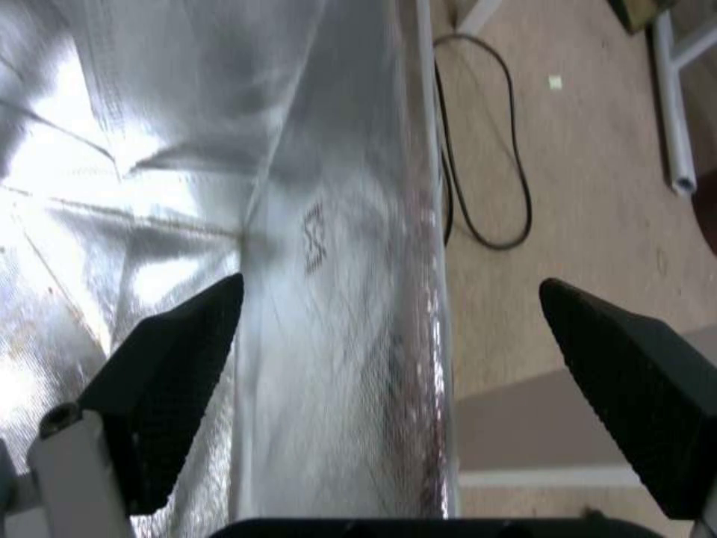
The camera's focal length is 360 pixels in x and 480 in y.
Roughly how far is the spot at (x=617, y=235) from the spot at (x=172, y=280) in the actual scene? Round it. 76 centimeters.
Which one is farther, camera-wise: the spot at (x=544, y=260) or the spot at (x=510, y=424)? The spot at (x=544, y=260).
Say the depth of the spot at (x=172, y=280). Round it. 33 centimeters.
